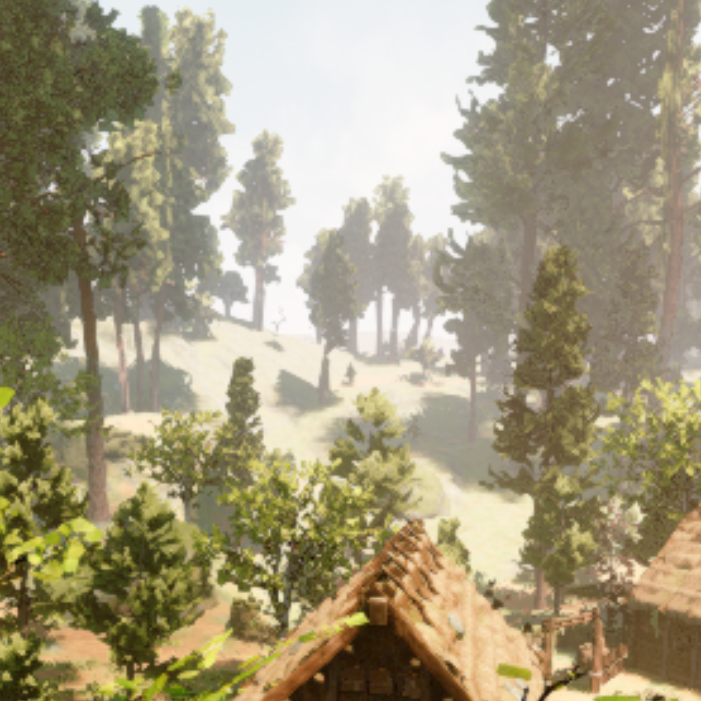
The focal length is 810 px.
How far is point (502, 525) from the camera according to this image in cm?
7836

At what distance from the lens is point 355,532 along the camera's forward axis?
30902 millimetres

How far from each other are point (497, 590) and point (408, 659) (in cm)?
4807

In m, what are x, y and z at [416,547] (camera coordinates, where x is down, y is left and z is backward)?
(6.05, -1.95, -24.17)

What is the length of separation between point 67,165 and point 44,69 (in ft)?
23.6

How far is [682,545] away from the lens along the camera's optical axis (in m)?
40.3

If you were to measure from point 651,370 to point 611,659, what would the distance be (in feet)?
167

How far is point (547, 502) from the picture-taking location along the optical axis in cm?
4605

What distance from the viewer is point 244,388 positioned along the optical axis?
68.6 m

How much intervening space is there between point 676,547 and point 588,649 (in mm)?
6633

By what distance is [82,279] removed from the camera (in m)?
64.1

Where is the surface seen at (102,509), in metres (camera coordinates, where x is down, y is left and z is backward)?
(13.36, 20.75, -64.48)

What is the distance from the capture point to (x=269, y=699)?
17.2m

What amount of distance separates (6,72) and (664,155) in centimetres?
5907

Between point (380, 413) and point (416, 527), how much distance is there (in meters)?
26.3

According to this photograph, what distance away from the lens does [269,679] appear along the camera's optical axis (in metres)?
17.9

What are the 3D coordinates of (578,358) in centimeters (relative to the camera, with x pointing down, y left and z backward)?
(104, -1454, -5583)

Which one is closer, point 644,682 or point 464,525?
point 644,682

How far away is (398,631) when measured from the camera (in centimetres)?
1690
